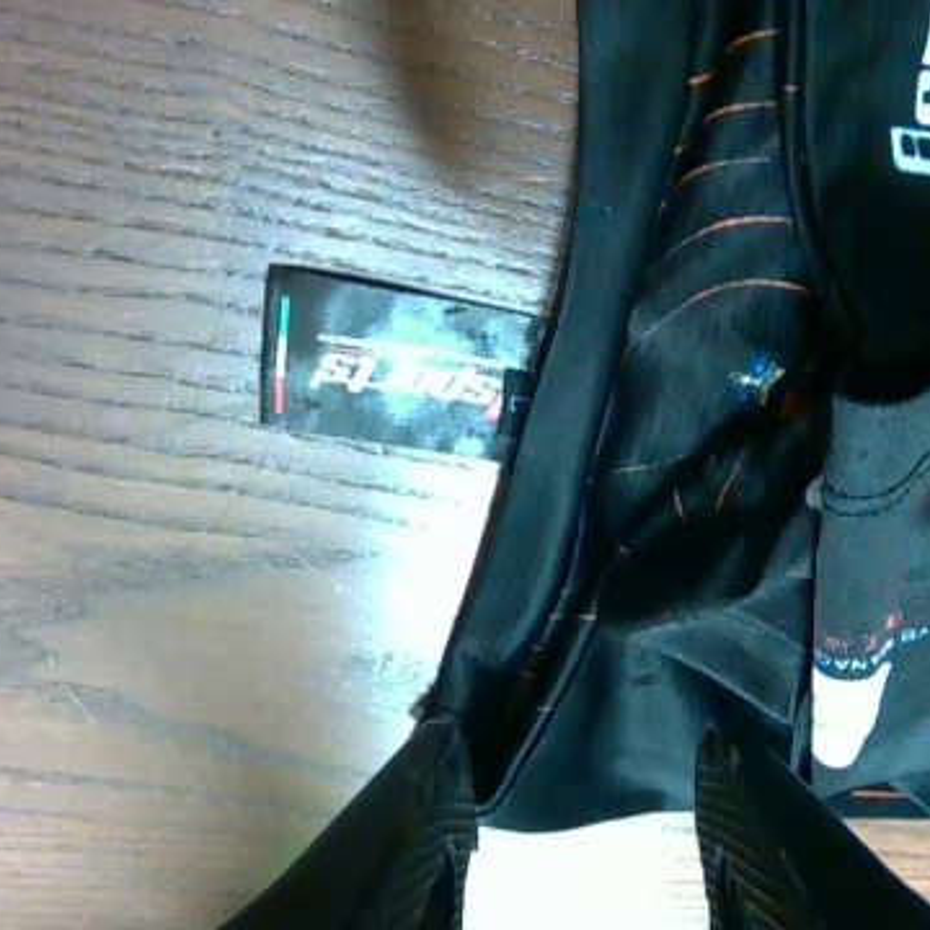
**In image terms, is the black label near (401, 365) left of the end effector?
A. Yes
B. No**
A. Yes

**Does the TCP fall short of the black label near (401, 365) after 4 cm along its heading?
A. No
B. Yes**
B. Yes

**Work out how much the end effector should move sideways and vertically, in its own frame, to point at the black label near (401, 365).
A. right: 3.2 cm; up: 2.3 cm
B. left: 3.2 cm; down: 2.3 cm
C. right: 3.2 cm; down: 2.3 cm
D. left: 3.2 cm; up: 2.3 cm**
D. left: 3.2 cm; up: 2.3 cm

